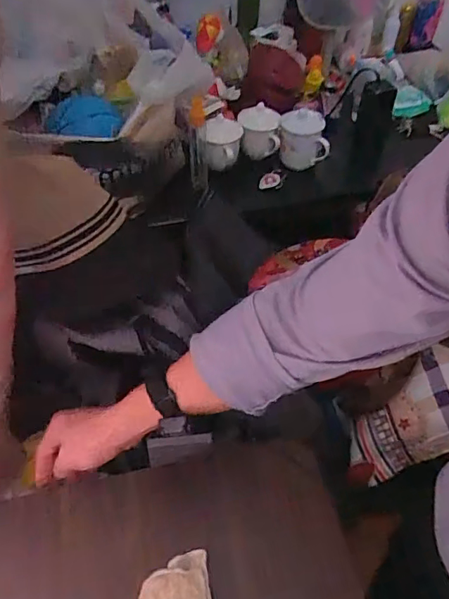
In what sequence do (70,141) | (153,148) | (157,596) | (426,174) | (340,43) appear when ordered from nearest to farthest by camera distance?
(426,174)
(157,596)
(70,141)
(153,148)
(340,43)

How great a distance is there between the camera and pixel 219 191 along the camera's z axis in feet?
3.404

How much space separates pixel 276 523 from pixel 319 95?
1.049 meters

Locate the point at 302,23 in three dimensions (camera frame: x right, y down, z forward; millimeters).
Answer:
(249, -877, 1569)

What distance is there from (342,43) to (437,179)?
131.1 cm

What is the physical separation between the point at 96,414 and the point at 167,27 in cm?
105.7

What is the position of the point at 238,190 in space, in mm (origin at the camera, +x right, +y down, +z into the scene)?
(30, -230, 1058)

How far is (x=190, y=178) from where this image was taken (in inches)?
40.10

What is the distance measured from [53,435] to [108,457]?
79 millimetres

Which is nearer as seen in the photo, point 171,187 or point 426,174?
point 426,174

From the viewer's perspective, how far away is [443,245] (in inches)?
12.40

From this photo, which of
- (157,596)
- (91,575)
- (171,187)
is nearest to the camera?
(157,596)

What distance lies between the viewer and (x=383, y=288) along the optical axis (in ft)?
1.139

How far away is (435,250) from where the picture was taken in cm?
31.9

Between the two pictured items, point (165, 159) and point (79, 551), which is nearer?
point (79, 551)

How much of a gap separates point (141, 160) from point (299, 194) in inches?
14.69

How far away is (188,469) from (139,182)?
1.695 feet

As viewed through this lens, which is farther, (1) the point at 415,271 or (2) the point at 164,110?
(2) the point at 164,110

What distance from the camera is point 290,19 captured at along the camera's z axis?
5.050 ft

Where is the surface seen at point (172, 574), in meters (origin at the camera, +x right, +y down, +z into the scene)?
(-0.055, 0.286, 0.543)

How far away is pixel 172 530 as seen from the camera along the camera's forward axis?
2.309ft

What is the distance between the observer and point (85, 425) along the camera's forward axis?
575 mm

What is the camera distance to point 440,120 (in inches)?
48.90
